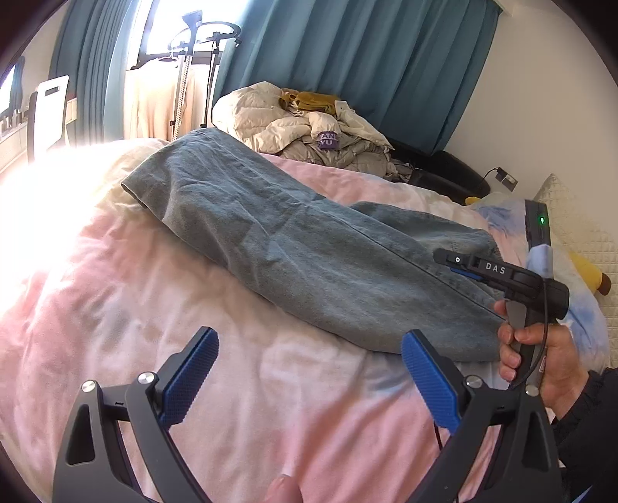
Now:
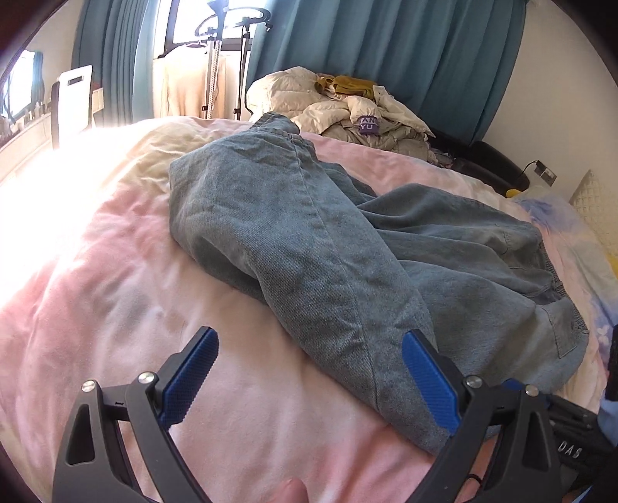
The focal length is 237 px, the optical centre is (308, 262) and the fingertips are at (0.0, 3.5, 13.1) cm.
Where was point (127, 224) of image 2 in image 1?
[105, 248]
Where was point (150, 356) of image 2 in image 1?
[133, 361]
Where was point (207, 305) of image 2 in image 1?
[177, 318]
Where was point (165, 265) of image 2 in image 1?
[141, 284]
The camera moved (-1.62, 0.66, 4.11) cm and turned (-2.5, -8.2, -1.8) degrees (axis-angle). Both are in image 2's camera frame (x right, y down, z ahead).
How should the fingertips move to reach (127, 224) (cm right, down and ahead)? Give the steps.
In image 1: (105, 248)
Lens distortion: too large to triangulate
Estimated depth ≈ 20.3 cm
Right of the camera ≈ -20.0 cm
Down from the camera ≈ -4.2 cm
Offset = (right, down, depth) − fingertips = (-20.0, -4.2, 20.3) − (0.0, 3.5, 13.1) = (-20.0, -7.7, 7.2) cm
Between the fingers? no
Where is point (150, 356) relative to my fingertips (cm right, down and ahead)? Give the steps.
In image 1: (133, 361)
Lens distortion: too large to triangulate
Estimated depth ≈ 13.6 cm
Right of the camera ≈ -11.6 cm
Down from the camera ≈ 6.9 cm
Offset = (right, down, depth) − fingertips = (-11.6, 6.9, 13.6) − (0.0, 3.5, 13.1) = (-11.6, 3.4, 0.5) cm
Between the fingers? no
